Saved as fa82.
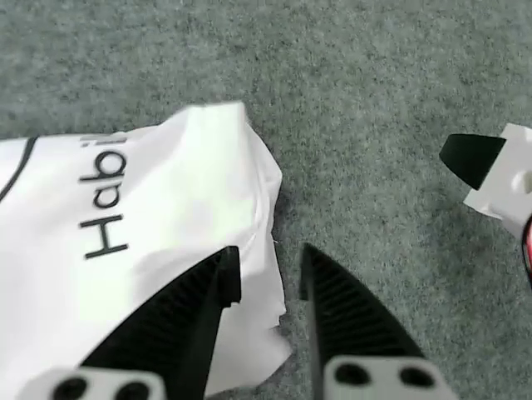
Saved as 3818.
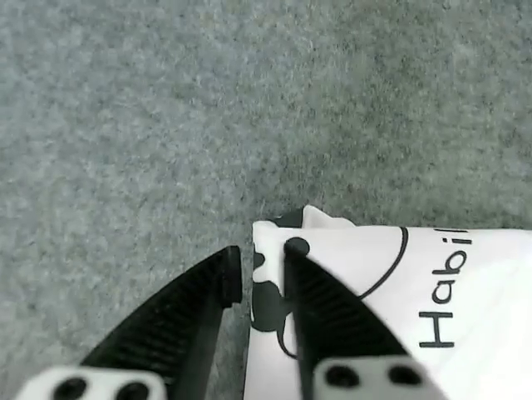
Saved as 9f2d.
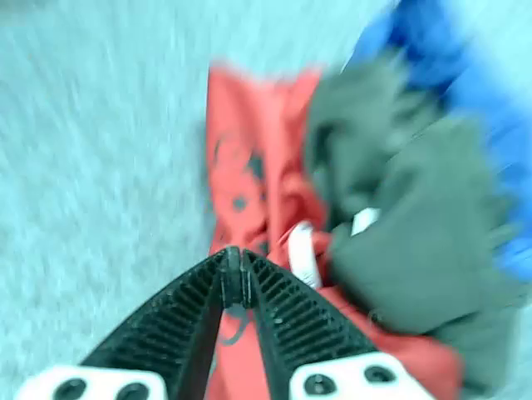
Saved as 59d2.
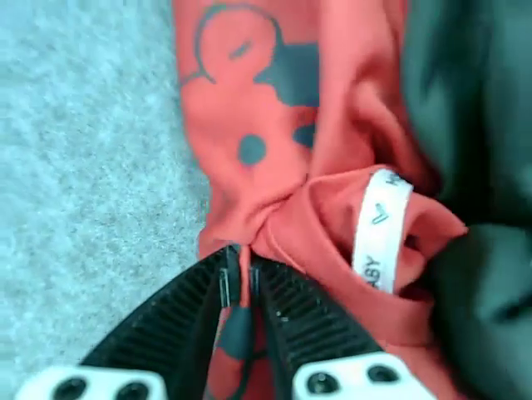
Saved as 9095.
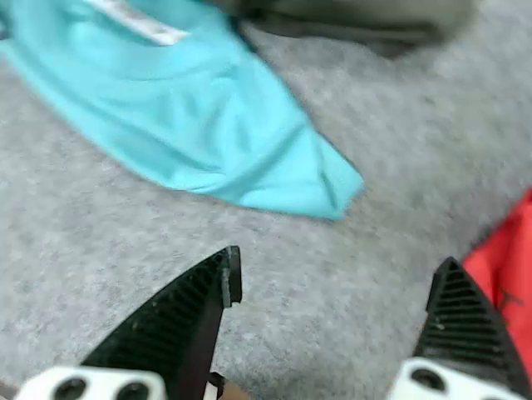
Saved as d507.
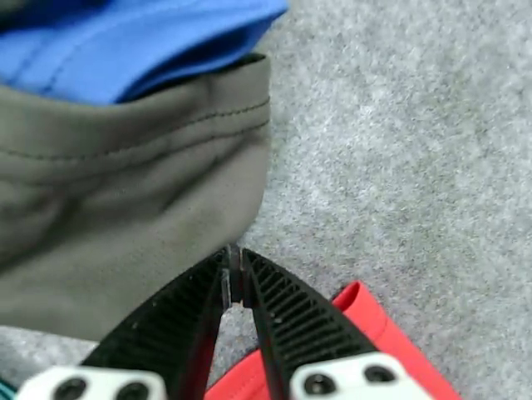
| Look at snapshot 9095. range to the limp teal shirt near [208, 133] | 0.198 m |
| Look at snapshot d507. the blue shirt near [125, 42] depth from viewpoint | 0.075 m |
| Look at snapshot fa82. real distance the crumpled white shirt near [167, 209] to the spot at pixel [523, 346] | 0.270 m |
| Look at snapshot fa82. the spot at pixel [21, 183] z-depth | 0.176 m |
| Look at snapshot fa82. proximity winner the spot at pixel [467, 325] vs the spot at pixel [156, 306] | the spot at pixel [156, 306] |
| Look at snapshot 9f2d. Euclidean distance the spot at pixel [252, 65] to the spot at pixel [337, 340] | 0.238 m |
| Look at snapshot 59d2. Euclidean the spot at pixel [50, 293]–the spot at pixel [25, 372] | 0.039 m |
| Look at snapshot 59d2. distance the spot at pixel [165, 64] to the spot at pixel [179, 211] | 0.060 m |
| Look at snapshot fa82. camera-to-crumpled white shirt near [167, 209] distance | 0.190 m |
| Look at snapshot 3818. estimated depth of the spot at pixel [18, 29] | 0.166 m |
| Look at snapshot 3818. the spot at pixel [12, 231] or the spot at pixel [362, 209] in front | the spot at pixel [12, 231] |
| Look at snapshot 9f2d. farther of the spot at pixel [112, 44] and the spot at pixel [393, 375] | the spot at pixel [112, 44] |
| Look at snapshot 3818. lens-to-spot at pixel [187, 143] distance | 0.185 m |
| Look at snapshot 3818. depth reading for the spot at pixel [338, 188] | 0.204 m |
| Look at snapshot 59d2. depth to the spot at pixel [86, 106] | 0.155 m |
